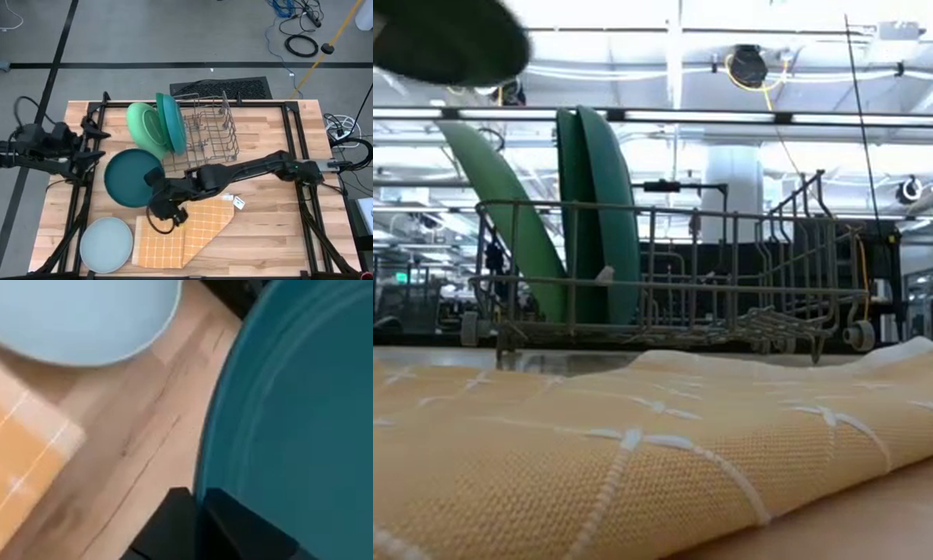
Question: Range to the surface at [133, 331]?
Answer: The camera is 34.7 centimeters from the surface at [133, 331].

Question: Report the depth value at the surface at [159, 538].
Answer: The depth is 7.6 centimeters.

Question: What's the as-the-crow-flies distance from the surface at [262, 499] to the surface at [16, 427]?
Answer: I'd say 20.0 centimeters.

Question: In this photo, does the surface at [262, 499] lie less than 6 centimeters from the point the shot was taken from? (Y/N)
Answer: N.

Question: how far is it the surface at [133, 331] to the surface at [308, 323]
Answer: Somewhere around 22.5 centimeters.

